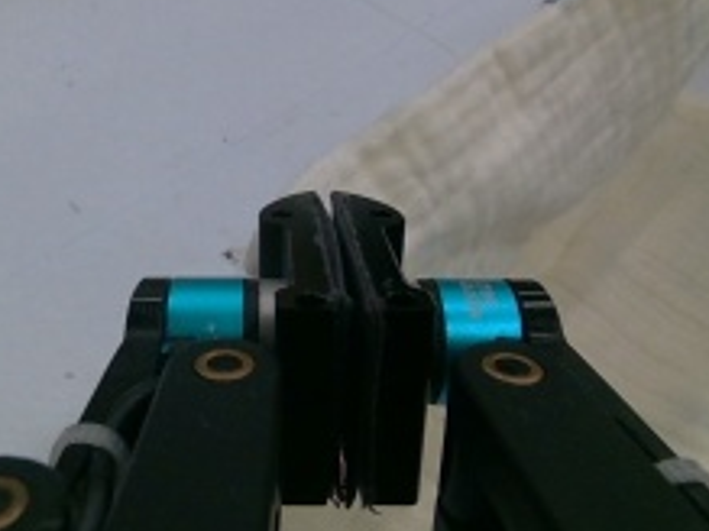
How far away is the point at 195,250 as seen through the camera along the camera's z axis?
0.763 ft

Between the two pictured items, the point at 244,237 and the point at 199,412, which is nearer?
the point at 199,412

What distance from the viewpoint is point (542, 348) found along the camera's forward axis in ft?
0.263

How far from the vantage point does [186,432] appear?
0.203 feet

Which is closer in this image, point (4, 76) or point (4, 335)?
point (4, 335)

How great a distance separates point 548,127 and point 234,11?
0.192 m

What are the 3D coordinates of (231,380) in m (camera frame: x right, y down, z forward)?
(-0.012, 0.011, 0.070)

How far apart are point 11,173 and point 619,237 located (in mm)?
225

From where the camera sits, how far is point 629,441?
0.217ft

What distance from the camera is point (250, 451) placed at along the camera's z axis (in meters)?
0.061

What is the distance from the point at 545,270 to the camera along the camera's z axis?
0.844 feet

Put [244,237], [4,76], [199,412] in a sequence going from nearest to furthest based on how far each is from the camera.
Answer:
[199,412], [244,237], [4,76]

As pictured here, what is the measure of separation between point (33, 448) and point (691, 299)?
0.220m

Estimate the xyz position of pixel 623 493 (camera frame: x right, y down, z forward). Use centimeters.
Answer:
(2.1, 1.8, 6.0)

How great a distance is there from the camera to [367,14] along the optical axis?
1.145 feet

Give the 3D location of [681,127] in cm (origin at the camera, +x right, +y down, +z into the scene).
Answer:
(14.3, -6.2, 33.1)

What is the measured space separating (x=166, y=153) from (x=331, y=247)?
7.13 inches

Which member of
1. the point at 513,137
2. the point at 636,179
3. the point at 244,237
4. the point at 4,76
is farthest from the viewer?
the point at 636,179

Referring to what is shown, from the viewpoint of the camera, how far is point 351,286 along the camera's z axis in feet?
0.295

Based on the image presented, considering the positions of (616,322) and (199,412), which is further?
(616,322)

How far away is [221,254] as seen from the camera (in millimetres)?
234

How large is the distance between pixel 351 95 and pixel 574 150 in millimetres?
120

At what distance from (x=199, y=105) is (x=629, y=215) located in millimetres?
175
